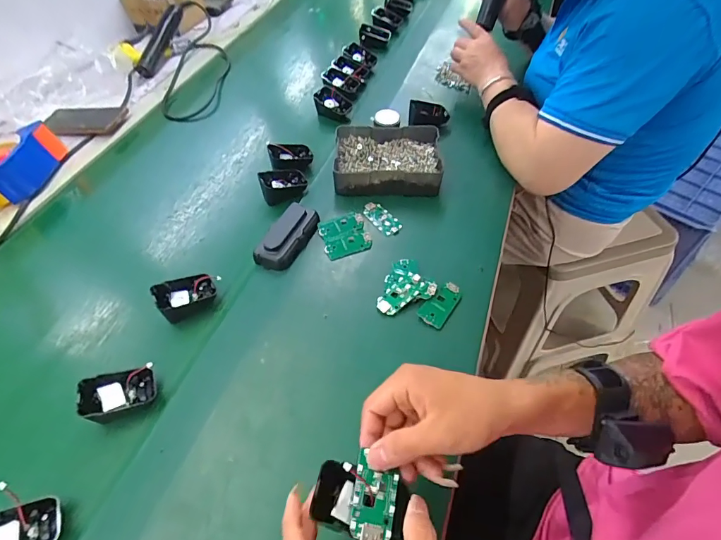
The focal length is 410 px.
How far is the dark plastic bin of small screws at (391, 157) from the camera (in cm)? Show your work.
Opposite edges: (333, 161), (442, 161)
Actual size ~ 16.7 cm
Size in pixels = 442 - 333 = 109 px
Distance from the camera = focal length * actual size / size in pixels = 410 * 16.7 / 109 = 62.8 cm
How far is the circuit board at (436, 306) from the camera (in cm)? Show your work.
Opposite edges: (453, 283), (426, 324)
Actual size ~ 5.9 cm
Size in pixels = sqrt((453 - 426)**2 + (324 - 283)**2) = 49 px
Distance from the camera = focal length * actual size / size in pixels = 410 * 5.9 / 49 = 49.4 cm
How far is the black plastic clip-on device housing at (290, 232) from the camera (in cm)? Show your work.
Opposite edges: (308, 208), (265, 268)
Actual size ~ 10.0 cm
Size in pixels = sqrt((308 - 265)**2 + (268 - 208)**2) = 74 px
Distance from the camera = focal length * actual size / size in pixels = 410 * 10.0 / 74 = 55.4 cm
